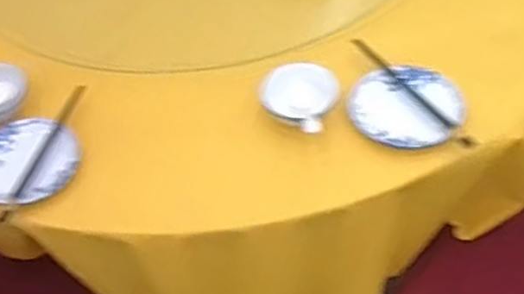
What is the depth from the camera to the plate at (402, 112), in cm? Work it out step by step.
Opposite edges: (347, 110), (466, 110)
Real size across the view ≈ 17.4 cm
Size in the image = 466 - 347 = 119 px
Focal length ≈ 680 px
Depth = focal length · real size / size in the image = 680 · 17.4 / 119 = 99.4 cm
